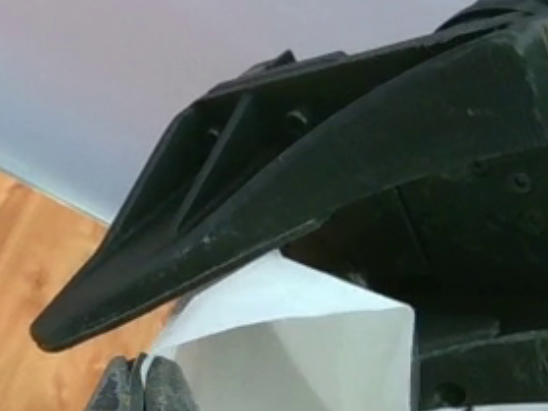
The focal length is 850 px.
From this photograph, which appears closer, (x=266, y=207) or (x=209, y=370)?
(x=209, y=370)

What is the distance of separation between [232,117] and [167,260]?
47 mm

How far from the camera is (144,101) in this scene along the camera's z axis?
794mm

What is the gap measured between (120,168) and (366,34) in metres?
0.263

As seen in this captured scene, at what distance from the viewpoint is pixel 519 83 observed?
0.164 meters

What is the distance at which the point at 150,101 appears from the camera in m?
0.793

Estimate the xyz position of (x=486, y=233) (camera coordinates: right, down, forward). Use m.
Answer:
(0.047, 0.007, 0.202)

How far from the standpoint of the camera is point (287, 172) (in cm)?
18.1

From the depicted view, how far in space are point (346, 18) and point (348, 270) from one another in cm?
53.3

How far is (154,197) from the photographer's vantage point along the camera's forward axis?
0.720 ft

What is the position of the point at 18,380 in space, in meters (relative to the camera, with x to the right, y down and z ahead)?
(-0.195, 0.133, 0.623)

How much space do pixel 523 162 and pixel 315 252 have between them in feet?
0.208

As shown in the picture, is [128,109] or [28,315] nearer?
[28,315]

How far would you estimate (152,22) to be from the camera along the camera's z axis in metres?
0.745

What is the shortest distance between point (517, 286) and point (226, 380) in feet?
0.274

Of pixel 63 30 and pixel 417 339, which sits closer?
pixel 417 339

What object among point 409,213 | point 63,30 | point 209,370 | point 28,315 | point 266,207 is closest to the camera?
point 209,370

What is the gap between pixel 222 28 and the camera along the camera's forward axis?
0.744 meters

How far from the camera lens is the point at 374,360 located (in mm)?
165

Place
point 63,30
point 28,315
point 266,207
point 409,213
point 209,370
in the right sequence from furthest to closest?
point 63,30 → point 28,315 → point 409,213 → point 266,207 → point 209,370

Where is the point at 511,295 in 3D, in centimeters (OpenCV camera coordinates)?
(5.4, 2.1, 20.6)

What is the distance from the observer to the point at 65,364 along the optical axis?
65.7cm
